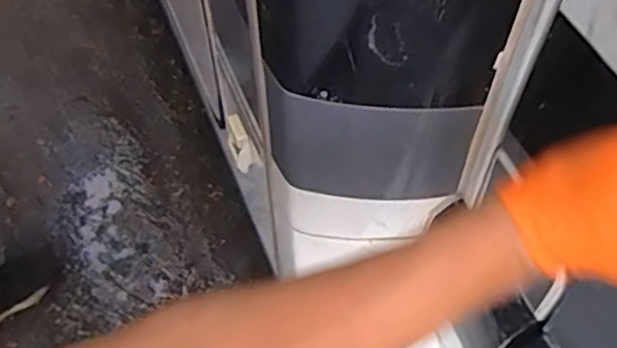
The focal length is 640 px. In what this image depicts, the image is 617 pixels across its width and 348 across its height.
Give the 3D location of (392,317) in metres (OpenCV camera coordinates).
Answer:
(0.042, 0.071, 0.320)

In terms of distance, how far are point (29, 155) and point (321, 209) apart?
1.109 meters

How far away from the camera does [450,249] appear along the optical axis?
326 mm

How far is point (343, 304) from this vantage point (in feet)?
1.057

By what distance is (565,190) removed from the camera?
1.020 ft

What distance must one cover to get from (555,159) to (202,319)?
0.636 ft

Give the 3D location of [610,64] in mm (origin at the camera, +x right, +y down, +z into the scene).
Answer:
(174, -63, 365)

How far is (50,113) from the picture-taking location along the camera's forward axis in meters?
1.607

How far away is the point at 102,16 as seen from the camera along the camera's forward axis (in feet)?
5.863

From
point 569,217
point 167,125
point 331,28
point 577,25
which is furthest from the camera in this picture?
point 167,125

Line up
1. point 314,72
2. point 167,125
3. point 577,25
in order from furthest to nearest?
point 167,125 → point 314,72 → point 577,25

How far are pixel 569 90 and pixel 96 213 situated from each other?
4.036 ft

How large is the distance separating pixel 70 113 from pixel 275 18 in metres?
1.275

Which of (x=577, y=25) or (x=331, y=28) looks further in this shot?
(x=331, y=28)

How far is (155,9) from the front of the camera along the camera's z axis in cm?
178.9

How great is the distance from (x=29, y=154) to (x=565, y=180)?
1461 mm

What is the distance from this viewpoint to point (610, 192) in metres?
0.295

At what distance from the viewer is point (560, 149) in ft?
1.049

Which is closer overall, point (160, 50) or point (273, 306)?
point (273, 306)

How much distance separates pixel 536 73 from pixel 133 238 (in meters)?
1.144

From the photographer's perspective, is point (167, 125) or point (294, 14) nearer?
point (294, 14)

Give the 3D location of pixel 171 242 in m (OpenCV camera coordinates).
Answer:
(-0.298, 0.148, 1.419)

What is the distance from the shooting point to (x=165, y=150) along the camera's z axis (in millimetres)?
1556
